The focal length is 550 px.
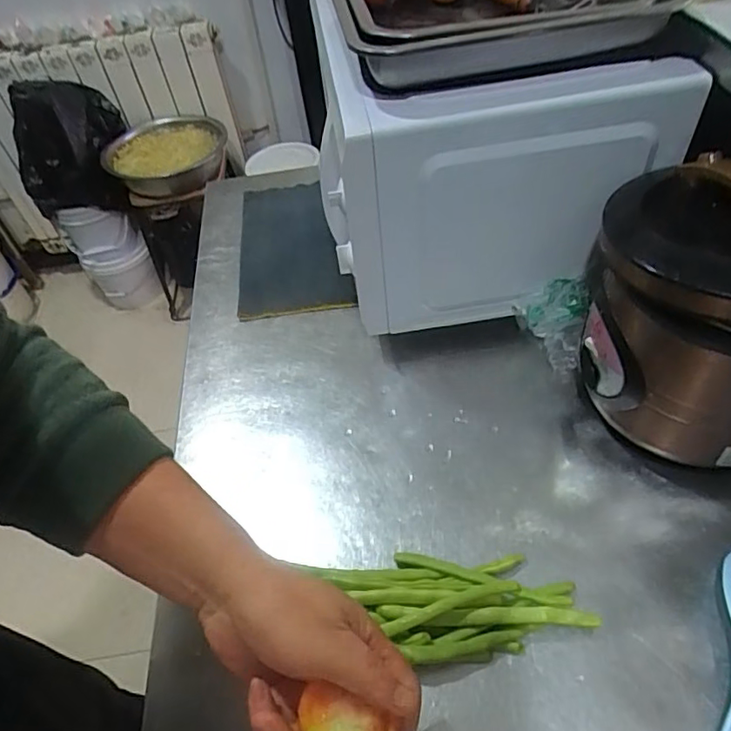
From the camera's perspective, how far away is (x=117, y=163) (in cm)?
149.2

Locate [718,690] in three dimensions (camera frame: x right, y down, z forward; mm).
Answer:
(263, 242, 412)

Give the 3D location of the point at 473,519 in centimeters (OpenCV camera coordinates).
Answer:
(10.2, 14.4, 51.9)

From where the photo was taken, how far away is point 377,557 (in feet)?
1.66

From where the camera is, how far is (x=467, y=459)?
56.1 cm

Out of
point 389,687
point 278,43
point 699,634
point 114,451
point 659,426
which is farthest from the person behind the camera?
point 278,43

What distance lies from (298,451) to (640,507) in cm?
33.8

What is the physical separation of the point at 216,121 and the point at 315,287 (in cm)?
105.2

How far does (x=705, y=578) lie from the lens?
1.530 feet

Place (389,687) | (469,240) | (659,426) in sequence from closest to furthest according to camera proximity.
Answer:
(389,687) → (659,426) → (469,240)

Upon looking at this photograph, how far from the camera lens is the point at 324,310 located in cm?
70.8

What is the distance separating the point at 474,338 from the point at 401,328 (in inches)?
3.66

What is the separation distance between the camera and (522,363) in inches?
25.16

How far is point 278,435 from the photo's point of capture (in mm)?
606

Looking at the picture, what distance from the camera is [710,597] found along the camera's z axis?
0.46 metres

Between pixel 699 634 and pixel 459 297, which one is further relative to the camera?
pixel 459 297

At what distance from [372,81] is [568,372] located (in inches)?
14.19

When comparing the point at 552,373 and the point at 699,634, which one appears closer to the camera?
the point at 699,634

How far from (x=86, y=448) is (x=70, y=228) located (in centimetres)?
157.2

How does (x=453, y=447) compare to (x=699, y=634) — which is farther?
(x=453, y=447)

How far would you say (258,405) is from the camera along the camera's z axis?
626 millimetres

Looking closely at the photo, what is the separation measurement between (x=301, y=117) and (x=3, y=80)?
80.3cm

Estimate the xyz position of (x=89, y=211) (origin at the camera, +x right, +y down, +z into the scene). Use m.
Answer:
(-0.797, -0.443, 1.595)
